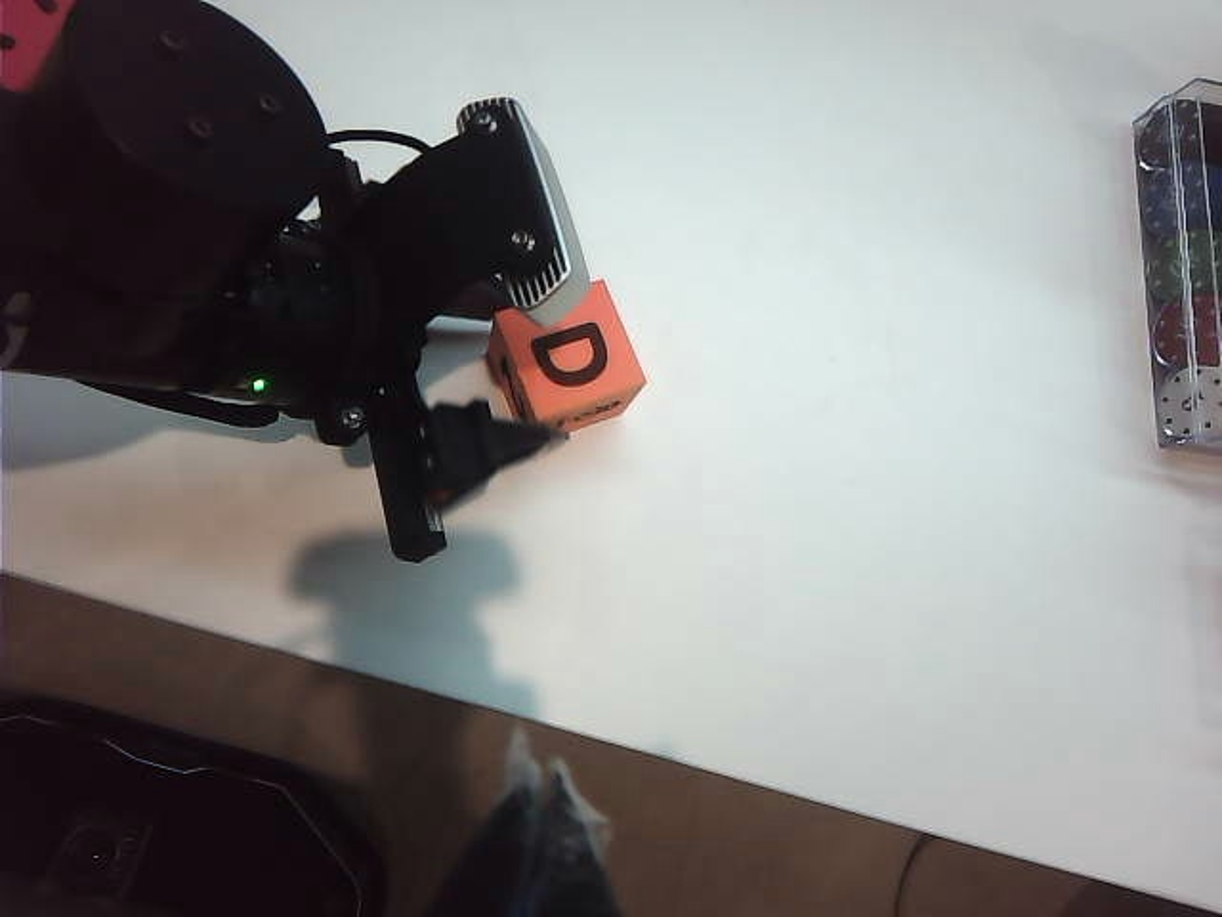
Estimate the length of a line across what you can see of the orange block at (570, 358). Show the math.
True size ≈ 6.2 cm
Edges: (499, 384), (627, 338)
Size in the image = √((627 - 499)² + (384 - 338)²) = 136 px
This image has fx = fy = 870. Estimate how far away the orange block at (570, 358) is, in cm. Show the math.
Depth = focal length · true size / size in the image = 870 · 6.2 / 136 = 39.7 cm
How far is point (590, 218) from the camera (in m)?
0.441
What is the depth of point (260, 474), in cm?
38.0
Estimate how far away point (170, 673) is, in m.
1.020
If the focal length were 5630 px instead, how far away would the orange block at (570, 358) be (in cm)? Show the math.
Depth = focal length · true size / size in the image = 5630 · 6.2 / 136 = 256.7 cm
